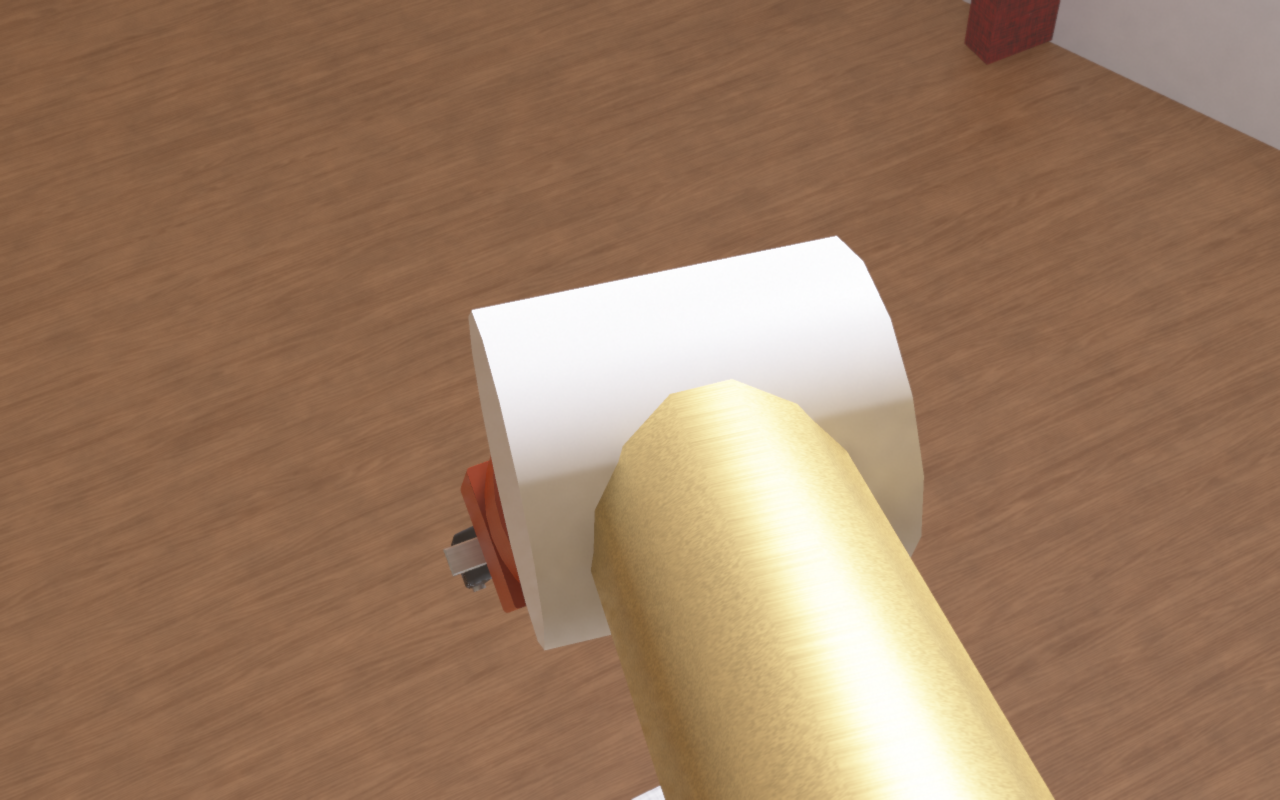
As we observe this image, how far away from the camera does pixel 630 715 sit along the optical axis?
180.4 centimetres

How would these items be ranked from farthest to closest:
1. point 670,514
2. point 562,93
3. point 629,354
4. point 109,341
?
1. point 562,93
2. point 109,341
3. point 629,354
4. point 670,514

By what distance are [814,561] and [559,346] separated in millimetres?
75

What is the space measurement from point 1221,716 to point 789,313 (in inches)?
64.00

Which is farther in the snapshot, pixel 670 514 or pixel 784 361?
pixel 784 361

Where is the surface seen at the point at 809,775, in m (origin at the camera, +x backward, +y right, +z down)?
(-0.228, 0.023, 0.051)

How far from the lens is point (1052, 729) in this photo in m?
1.783

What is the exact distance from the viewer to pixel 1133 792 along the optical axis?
5.693ft

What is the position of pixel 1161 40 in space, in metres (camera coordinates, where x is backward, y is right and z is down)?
(-2.377, 0.740, -0.510)

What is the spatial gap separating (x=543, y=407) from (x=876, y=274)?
194.4 centimetres

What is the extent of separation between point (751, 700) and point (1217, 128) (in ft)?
7.636

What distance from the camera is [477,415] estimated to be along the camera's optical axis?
2.074 metres

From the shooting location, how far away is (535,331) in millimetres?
316

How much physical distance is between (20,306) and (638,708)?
210.4cm

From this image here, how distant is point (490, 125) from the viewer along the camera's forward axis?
7.935ft

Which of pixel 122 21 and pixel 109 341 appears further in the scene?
pixel 122 21

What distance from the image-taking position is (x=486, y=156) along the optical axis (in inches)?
93.56

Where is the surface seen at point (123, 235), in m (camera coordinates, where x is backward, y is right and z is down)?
(-2.289, -0.705, -0.225)

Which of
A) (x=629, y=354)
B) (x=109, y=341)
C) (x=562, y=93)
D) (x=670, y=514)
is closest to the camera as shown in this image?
(x=670, y=514)

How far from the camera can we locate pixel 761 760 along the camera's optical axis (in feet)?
0.769

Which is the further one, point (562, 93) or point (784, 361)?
point (562, 93)

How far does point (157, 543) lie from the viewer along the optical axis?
196.0cm

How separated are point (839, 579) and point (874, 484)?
0.059 m
